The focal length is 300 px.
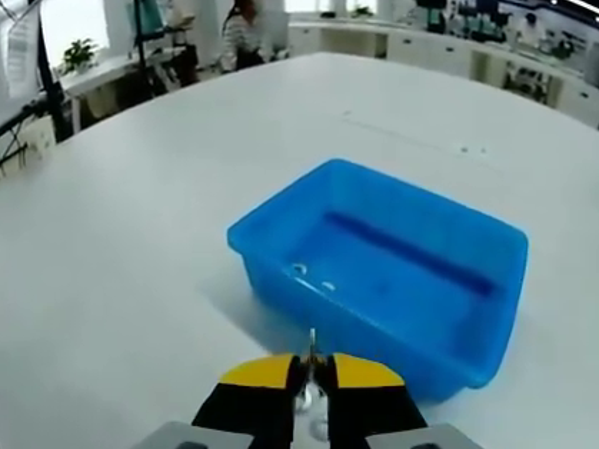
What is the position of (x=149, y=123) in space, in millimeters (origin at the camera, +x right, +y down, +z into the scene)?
(-285, -187, 499)

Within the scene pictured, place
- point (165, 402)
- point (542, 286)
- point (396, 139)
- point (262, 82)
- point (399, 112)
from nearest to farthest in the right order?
point (165, 402) → point (542, 286) → point (396, 139) → point (399, 112) → point (262, 82)

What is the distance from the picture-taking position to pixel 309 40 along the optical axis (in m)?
2.710

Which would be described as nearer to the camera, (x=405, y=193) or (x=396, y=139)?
(x=405, y=193)

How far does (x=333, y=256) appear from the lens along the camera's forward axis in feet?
0.759

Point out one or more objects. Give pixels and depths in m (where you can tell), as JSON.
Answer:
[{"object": "blue container", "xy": [421, 316], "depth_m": 0.185}, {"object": "tweezers", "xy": [309, 346]}]

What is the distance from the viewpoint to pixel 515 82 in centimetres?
311.8

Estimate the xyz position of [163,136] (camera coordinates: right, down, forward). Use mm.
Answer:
(-222, -140, 442)

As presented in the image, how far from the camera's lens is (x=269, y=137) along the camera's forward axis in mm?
407

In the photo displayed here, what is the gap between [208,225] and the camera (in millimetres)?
268

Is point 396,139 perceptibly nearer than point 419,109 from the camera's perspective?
Yes

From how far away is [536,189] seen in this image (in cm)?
29.3

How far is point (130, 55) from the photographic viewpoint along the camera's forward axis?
6.238 feet

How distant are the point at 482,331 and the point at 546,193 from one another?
248 mm

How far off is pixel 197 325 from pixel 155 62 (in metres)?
2.099

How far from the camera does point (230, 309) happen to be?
199 millimetres

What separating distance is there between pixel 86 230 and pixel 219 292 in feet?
0.604

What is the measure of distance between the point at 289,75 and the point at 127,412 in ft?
2.511
